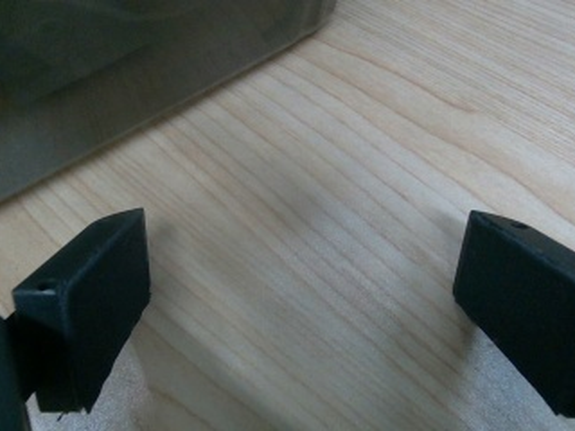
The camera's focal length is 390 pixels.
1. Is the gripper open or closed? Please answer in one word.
Open
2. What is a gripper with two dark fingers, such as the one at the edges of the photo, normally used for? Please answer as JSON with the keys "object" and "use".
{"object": "gripper", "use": "grasping and holding objects"}
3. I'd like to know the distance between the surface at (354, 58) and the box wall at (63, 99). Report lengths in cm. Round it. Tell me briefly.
10 centimeters or so.
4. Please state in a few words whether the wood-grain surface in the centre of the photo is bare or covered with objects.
Bare, with no objects.
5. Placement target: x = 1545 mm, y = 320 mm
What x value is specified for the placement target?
The specified x value for the placement target is 1545 mm.
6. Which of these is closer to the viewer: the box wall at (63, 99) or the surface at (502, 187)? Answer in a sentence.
The box wall at (63, 99) is in front.
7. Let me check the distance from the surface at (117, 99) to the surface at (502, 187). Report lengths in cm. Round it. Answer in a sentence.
They're about 12 centimeters apart.
